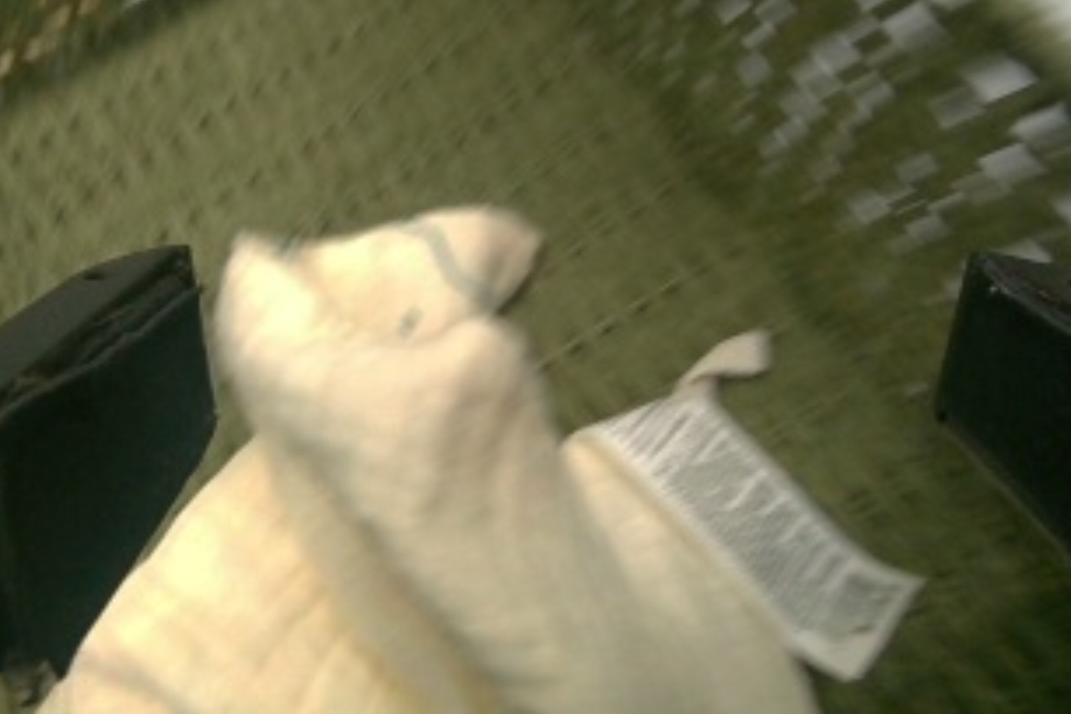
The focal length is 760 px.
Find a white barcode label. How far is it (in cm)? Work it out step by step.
Pixel: (838, 596)
Opposite edges: (626, 413), (884, 639)
Apparent size = √((884 − 626)² + (639 − 413)²) = 343 px
Actual size ≈ 8.1 cm
Depth = focal length × actual size ÷ apparent size = 760 × 8.1 ÷ 343 = 17.9 cm
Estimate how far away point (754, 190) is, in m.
0.201
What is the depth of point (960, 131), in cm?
12.7
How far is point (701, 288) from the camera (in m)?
0.210
